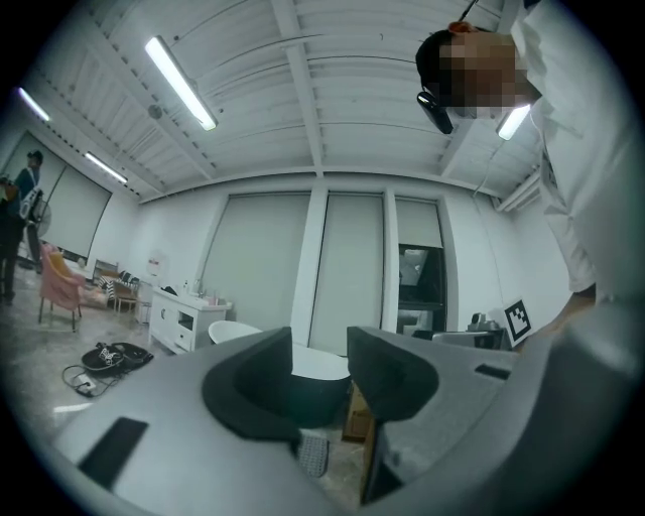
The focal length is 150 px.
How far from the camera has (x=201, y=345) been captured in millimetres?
1254

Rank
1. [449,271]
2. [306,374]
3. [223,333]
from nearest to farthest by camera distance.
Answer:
[306,374]
[223,333]
[449,271]

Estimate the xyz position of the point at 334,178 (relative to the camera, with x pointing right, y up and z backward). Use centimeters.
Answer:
(16.6, 113.4, -210.3)

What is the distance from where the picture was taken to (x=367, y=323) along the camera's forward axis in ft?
5.283

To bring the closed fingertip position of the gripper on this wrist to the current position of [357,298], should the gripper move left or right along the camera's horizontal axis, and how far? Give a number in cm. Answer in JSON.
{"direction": "right", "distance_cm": 39.4}

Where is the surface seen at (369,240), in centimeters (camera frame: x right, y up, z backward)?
(60.9, 19.9, -193.8)

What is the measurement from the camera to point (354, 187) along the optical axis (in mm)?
2107

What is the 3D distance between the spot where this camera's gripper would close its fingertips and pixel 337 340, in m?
1.735

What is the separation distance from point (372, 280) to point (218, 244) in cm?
237.9

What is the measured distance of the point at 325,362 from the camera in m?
1.217

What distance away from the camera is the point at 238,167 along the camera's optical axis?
7.223 ft

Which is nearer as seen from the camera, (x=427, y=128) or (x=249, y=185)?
(x=427, y=128)

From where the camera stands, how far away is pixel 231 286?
1940 millimetres

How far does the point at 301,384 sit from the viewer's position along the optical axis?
852 millimetres

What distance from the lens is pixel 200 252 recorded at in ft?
6.580

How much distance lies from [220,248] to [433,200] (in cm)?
346.6

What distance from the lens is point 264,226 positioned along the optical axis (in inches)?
86.34

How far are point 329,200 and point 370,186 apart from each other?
2.094ft

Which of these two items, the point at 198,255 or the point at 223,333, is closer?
the point at 223,333

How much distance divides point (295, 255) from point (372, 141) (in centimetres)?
179.3

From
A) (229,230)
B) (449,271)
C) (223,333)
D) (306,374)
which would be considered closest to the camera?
(306,374)

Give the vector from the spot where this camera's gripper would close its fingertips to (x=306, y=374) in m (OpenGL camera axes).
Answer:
(-0.122, -0.800, -0.814)

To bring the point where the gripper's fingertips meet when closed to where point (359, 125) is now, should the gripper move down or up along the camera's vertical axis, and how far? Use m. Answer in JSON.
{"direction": "up", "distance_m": 1.580}

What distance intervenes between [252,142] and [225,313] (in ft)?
7.645

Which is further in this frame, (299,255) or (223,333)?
(299,255)

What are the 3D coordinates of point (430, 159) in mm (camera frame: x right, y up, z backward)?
(1506, 1339, -1650)

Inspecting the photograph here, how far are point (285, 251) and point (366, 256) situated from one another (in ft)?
3.495
